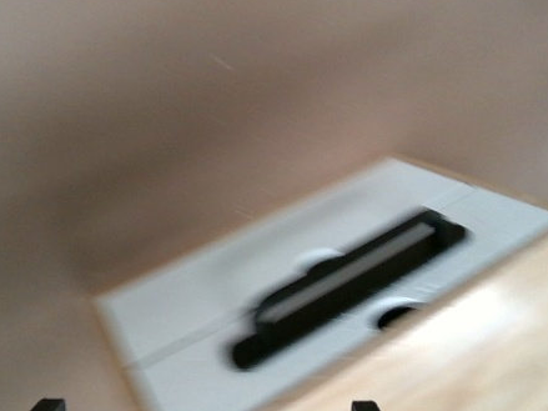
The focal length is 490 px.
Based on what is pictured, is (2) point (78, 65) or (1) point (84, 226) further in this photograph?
(1) point (84, 226)

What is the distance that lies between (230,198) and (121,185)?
104 millimetres

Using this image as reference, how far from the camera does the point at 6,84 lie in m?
0.324

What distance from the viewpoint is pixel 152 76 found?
1.235 ft

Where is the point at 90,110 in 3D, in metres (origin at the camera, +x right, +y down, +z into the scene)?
(-0.139, -0.072, 0.360)

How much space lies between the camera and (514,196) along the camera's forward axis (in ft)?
1.343

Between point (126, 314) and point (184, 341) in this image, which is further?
point (126, 314)

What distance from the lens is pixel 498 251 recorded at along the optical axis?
1.158 feet

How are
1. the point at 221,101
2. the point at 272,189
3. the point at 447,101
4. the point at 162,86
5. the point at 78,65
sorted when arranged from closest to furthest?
the point at 78,65
the point at 162,86
the point at 221,101
the point at 272,189
the point at 447,101

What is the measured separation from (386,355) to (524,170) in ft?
1.594

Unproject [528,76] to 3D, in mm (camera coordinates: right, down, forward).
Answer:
(307, -155, 613)

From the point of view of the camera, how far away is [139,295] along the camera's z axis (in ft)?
1.352

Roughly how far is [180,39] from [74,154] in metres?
0.121

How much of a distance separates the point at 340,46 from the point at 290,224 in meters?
0.170

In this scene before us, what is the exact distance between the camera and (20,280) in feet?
1.221

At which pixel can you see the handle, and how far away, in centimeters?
(351, 285), 34.8 centimeters

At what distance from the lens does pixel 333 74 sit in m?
0.466

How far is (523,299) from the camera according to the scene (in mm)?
360
